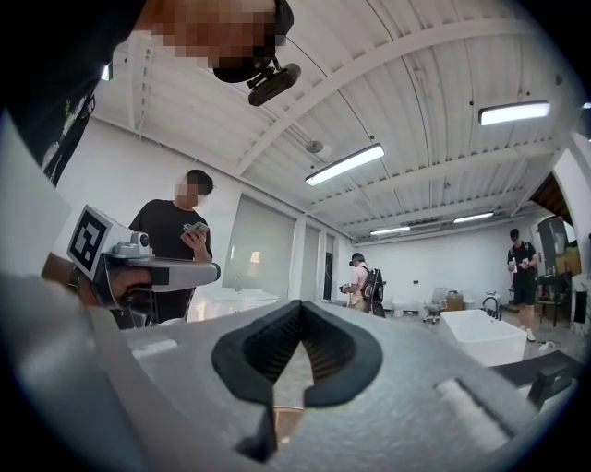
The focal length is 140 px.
Estimate the distance between the camera and the surface at (396, 218). Give it in cm.
367 centimeters
Determine whether the surface at (406, 177) or the surface at (336, 123) is closer to the camera.
the surface at (336, 123)
Give me the range from the camera to the surface at (324, 188). Give it in cm.
299 centimeters
depth from camera for the surface at (259, 216)
Give it in cm.
310 centimeters
